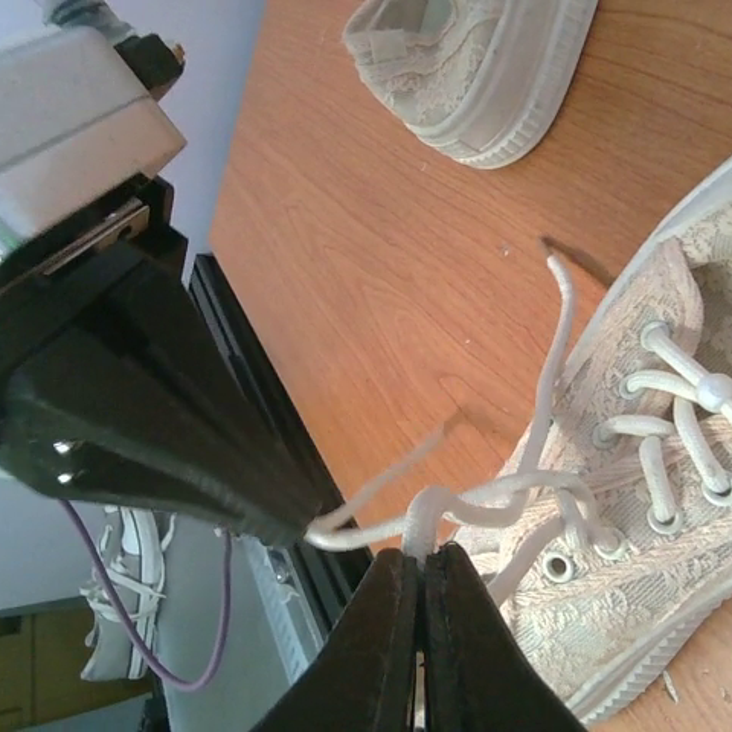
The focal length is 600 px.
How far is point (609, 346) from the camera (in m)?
0.181
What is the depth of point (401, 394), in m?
0.353
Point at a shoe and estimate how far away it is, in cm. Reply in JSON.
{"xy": [471, 72], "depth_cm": 24.4}
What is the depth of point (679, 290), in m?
0.165
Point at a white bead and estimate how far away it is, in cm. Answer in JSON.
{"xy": [715, 388], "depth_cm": 14.4}
